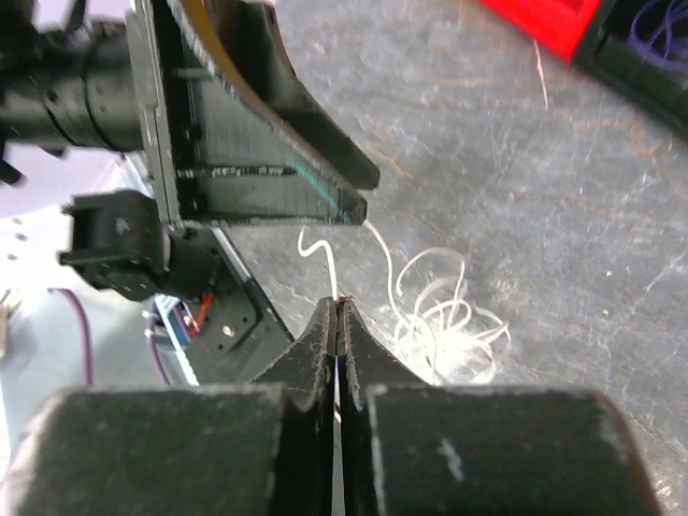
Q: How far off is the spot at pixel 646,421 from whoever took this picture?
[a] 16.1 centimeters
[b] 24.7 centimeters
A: [b] 24.7 centimeters
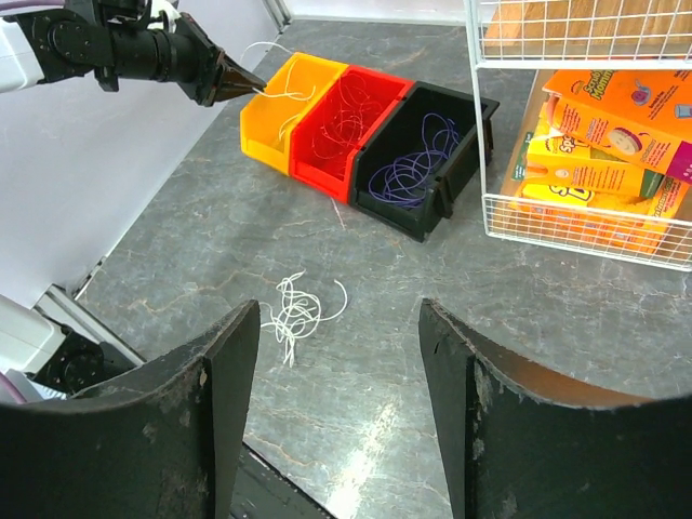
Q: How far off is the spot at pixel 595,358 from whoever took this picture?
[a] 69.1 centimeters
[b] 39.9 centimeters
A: [b] 39.9 centimeters
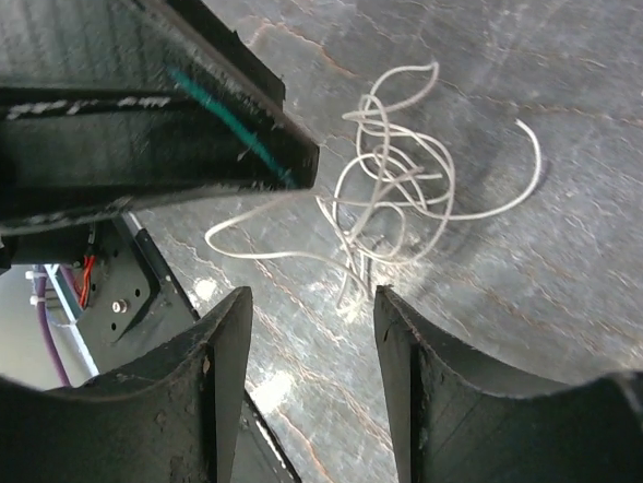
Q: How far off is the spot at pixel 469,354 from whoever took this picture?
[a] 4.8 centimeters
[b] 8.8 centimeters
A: [b] 8.8 centimeters
